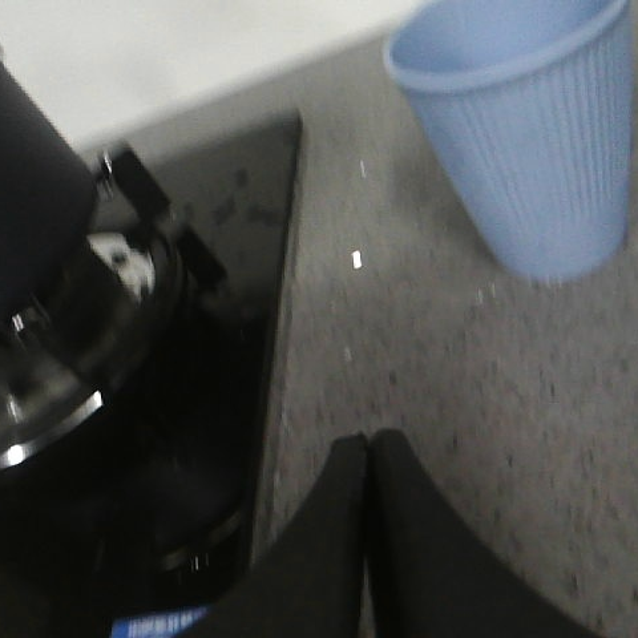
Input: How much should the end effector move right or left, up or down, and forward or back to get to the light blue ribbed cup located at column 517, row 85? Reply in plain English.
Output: Relative to the jaws and in their own frame, the light blue ribbed cup located at column 517, row 85 is 4.4 centimeters to the right, 6.4 centimeters up and 10.5 centimeters forward.
